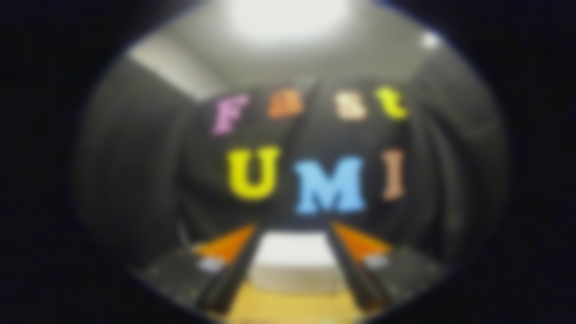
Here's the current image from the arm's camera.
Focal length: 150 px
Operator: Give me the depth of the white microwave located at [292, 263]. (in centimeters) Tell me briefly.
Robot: From the viewpoint of this photo, the white microwave located at [292, 263] is 35.2 cm away.
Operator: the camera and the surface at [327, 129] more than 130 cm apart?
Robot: No.
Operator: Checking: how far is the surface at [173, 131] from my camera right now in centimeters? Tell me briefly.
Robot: The camera is separated from the surface at [173, 131] by 77.8 cm.
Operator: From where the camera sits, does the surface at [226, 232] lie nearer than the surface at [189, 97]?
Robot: Yes.
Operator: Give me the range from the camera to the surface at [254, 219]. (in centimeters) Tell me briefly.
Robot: Seen from the camera, the surface at [254, 219] lies at a depth of 72.7 cm.
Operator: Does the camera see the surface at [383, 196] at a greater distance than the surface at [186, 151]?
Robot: No.
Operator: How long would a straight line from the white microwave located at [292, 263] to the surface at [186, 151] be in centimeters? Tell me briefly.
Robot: From the white microwave located at [292, 263] to the surface at [186, 151] it is 101.1 cm.
